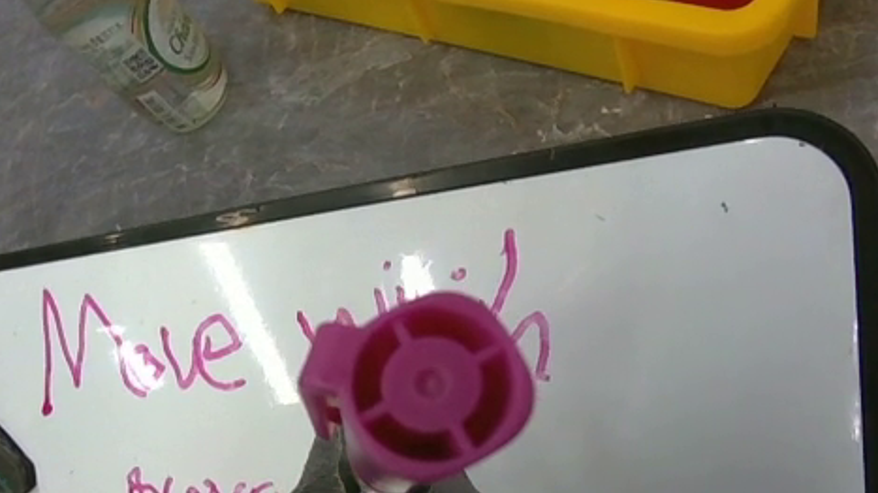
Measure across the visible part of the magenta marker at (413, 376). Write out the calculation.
Actual span ≈ 1.6 cm
Endpoints: (391, 309), (447, 477)
Span in pixels = sqrt((447 - 391)^2 + (477 - 309)^2) = 177 px
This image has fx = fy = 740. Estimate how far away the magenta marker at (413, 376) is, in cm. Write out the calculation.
Depth = focal length * actual span / span in pixels = 740 * 1.6 / 177 = 6.7 cm
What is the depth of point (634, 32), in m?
0.287
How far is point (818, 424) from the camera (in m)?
0.157
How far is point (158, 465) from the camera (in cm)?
23.7
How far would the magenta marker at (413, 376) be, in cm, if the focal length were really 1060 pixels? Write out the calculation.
Depth = focal length * actual span / span in pixels = 1060 * 1.6 / 177 = 9.6 cm
